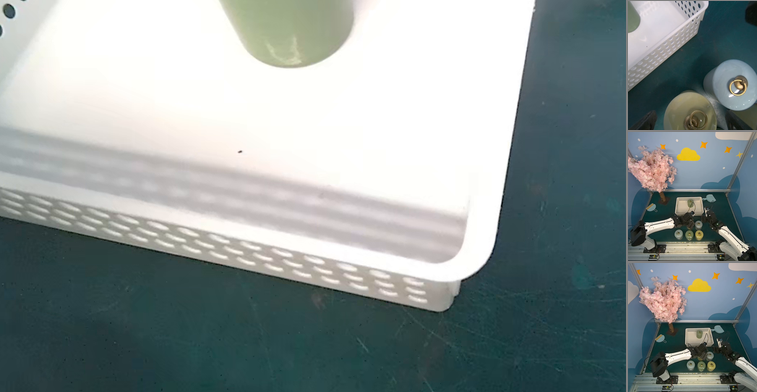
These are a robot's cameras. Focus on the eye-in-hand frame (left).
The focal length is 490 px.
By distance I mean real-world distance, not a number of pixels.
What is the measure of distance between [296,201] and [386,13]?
146 mm

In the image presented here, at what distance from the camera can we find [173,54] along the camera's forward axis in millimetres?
366

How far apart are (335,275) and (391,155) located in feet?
0.29

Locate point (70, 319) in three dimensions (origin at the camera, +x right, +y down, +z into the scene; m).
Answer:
(-0.124, 0.063, 0.295)

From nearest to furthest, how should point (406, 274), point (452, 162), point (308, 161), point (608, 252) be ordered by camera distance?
point (406, 274)
point (608, 252)
point (452, 162)
point (308, 161)

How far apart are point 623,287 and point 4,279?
13.42 inches

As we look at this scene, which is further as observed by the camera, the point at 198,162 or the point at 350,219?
the point at 198,162

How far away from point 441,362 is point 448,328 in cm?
1.7

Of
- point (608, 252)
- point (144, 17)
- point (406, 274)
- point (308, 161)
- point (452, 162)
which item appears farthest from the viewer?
point (144, 17)

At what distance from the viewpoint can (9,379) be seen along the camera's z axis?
0.29 metres

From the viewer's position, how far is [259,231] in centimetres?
21.4

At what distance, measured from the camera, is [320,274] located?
0.808 ft

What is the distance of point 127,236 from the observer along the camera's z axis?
0.28 meters

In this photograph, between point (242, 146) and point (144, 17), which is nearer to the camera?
point (242, 146)

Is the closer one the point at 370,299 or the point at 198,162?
the point at 370,299

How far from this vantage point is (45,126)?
0.36m

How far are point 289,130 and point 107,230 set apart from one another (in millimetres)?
112

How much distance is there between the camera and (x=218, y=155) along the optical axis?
32.2cm

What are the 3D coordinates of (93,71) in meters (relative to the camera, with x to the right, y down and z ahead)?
(-0.136, -0.073, 0.372)

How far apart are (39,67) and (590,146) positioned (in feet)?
1.19

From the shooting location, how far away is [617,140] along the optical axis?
0.27 meters

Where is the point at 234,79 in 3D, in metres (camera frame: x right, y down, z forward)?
(-0.046, -0.069, 0.347)

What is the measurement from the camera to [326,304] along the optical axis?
0.871 feet
